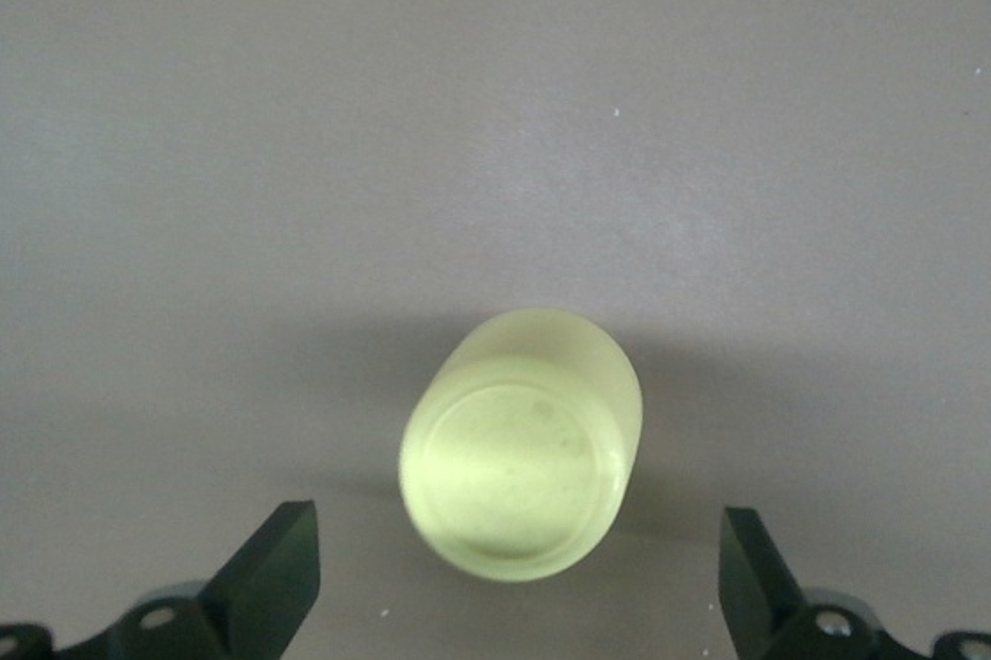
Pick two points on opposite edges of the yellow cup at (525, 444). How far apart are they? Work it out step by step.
Real span ≈ 5.5 cm
Endpoints: (416, 408), (626, 478)
Span in the image = √((626 - 416)² + (478 - 408)²) = 221 px
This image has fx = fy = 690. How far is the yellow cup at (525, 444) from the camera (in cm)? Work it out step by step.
Depth = focal length · real span / span in the image = 690 · 5.5 / 221 = 17.2 cm
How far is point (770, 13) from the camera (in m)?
0.25
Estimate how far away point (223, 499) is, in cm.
25.3
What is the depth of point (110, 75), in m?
0.26
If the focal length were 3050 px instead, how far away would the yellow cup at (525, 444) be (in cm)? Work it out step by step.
Depth = focal length · real span / span in the image = 3050 · 5.5 / 221 = 75.9 cm
